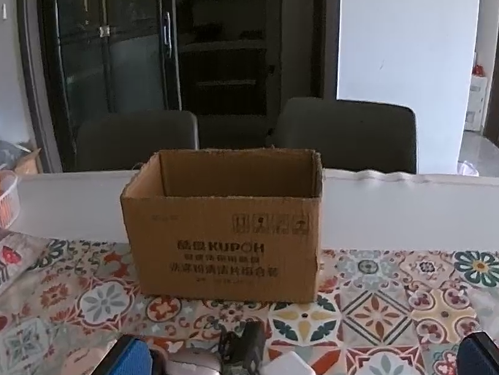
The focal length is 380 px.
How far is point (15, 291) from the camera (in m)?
0.457
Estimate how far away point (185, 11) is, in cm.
204.7
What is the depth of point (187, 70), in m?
2.301
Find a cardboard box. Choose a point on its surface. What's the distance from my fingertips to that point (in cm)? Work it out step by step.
Where the fingertips would meet: at (305, 333), depth ~ 12.9 cm
Cardboard box: at (216, 223), depth ~ 40.1 cm
Forward = object depth - fingertip depth = 40.1 - 12.9 = 27.2 cm
Right of the fingertips ~ -9.3 cm
Down from the fingertips ~ -4.2 cm
Straight-line distance = sqrt(forward**2 + right**2 + down**2) = sqrt(27.2**2 + (-9.3)**2 + (-4.2)**2) = 29.1 cm
